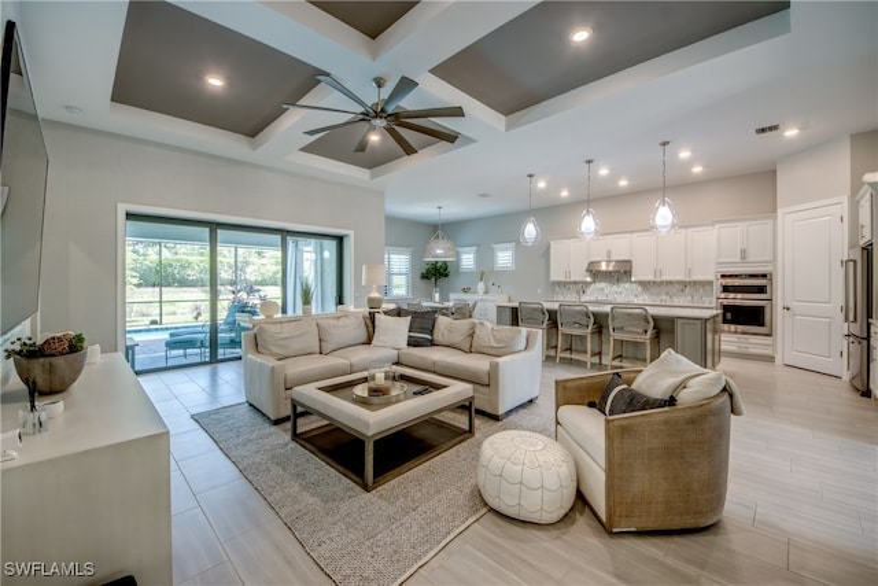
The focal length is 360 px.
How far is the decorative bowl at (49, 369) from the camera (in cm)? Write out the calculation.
Opposite edges: (14, 366), (86, 360)
True span ~ 33.7 cm
Apparent span = sqrt((86 - 14)**2 + (366 - 360)**2) = 72 px
Distance = focal length * true span / apparent span = 360 * 33.7 / 72 = 168.5 cm
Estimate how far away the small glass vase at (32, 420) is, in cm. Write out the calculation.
Opposite edges: (29, 406), (29, 435)
True span ~ 10.8 cm
Apparent span = 435 - 406 = 29 px
Distance = focal length * true span / apparent span = 360 * 10.8 / 29 = 134.1 cm
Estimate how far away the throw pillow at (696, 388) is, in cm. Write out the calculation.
Opposite edges: (675, 398), (725, 377)
True span ~ 27.9 cm
Apparent span = sqrt((725 - 675)**2 + (398 - 377)**2) = 54 px
Distance = focal length * true span / apparent span = 360 * 27.9 / 54 = 186.0 cm
